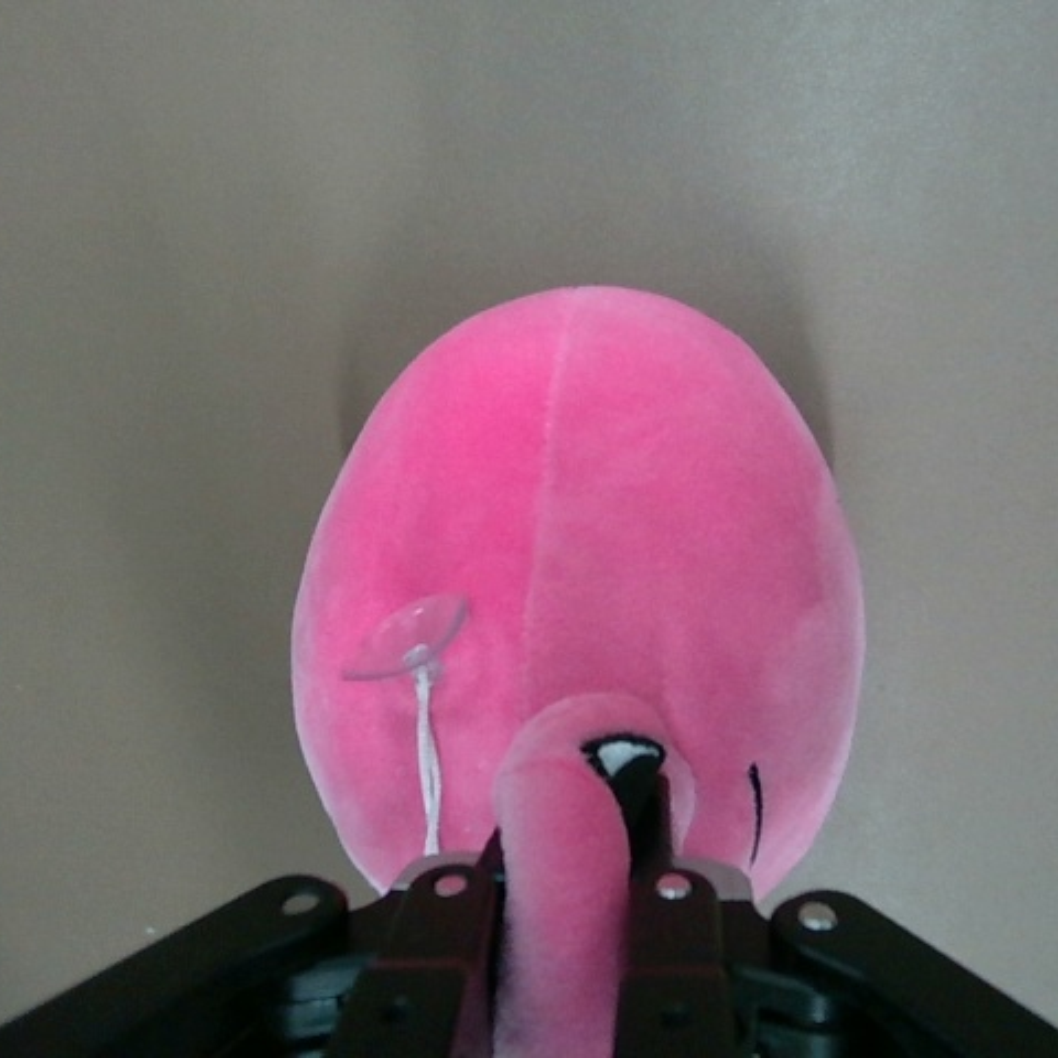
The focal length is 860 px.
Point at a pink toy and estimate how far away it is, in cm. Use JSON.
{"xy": [580, 541], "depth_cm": 16.1}
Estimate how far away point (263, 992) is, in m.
0.101
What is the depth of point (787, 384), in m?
0.258
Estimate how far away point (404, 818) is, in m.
0.165
